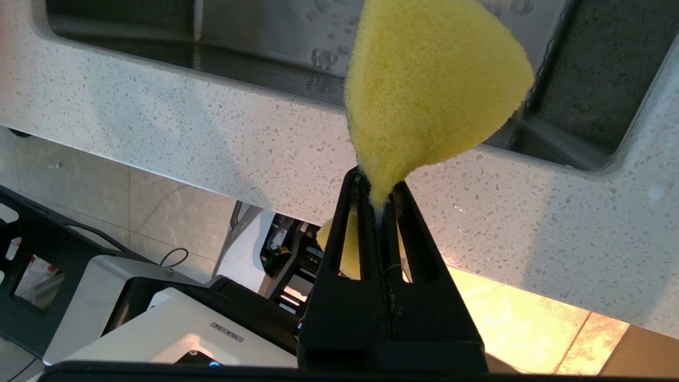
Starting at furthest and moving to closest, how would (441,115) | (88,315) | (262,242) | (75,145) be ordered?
(262,242) → (88,315) → (75,145) → (441,115)

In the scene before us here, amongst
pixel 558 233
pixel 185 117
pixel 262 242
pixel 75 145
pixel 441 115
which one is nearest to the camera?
pixel 441 115

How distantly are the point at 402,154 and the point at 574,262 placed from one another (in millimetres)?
236

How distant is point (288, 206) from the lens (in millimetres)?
309

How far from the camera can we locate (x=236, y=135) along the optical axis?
301mm

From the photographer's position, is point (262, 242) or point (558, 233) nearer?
point (558, 233)

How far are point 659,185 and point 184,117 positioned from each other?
0.376 m

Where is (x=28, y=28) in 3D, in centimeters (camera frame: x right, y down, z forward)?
(-29.5, -15.4, 32.4)

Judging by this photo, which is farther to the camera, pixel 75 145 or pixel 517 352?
pixel 517 352

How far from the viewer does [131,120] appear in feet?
1.068

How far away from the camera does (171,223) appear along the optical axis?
1.428m

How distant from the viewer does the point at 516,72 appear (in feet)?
0.327

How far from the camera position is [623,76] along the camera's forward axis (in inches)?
10.19

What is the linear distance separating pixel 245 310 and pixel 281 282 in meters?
0.530

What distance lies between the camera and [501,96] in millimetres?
100

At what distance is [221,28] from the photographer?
0.497 meters

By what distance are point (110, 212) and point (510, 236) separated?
5.532 ft

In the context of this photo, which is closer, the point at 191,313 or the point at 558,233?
the point at 558,233

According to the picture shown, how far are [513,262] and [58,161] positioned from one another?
188.3 centimetres

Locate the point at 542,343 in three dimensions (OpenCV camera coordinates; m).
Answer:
(0.726, 0.545, 1.199)

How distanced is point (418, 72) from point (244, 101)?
221 mm

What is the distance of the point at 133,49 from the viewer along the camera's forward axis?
0.344 meters

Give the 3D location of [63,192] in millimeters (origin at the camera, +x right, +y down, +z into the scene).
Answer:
(-1254, 10, 1546)
